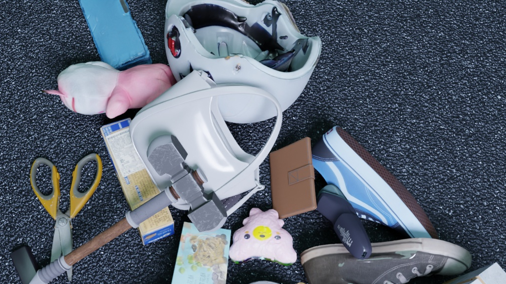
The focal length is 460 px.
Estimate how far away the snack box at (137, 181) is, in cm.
74.4
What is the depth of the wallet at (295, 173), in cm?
73.0
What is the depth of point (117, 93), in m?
0.736
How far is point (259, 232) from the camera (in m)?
0.678
